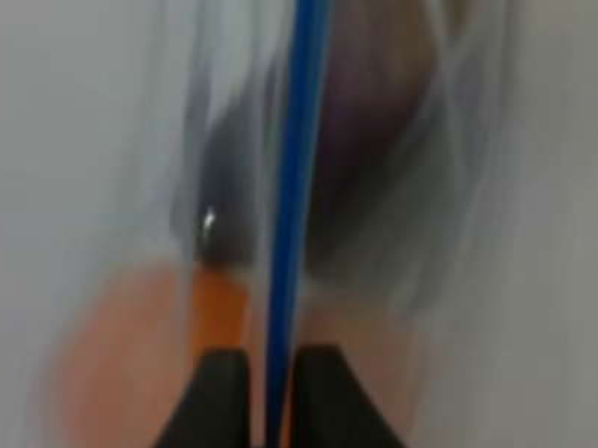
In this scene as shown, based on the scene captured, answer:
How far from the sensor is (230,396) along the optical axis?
4.12 inches

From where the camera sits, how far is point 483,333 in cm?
24.1

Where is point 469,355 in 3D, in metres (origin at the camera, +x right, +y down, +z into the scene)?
(0.045, 0.035, 0.243)

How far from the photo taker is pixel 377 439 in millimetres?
96

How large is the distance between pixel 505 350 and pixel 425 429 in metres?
0.035

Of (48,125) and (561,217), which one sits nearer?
(561,217)

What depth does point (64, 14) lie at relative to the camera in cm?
36.8

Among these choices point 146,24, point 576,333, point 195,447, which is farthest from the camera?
point 146,24

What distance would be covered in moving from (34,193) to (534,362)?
0.218m

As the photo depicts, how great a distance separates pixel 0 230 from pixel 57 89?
6.2 centimetres

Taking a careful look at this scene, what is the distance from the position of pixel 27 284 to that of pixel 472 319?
0.194m

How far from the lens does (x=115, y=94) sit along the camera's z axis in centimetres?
35.8

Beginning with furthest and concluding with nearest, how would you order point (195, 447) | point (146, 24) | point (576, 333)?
point (146, 24) → point (576, 333) → point (195, 447)

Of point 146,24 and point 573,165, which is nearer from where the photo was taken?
point 573,165

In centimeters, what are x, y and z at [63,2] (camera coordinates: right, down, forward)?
(-9.8, -9.2, 36.9)

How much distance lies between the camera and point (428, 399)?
0.830 ft

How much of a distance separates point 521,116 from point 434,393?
0.258ft

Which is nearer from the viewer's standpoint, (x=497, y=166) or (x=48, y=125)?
(x=497, y=166)

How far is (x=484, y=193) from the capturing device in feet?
0.814

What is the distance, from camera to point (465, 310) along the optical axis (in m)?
0.248

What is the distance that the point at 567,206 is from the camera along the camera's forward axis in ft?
0.741

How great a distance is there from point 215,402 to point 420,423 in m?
0.160

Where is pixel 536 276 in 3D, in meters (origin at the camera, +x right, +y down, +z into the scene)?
(0.059, 0.013, 0.230)
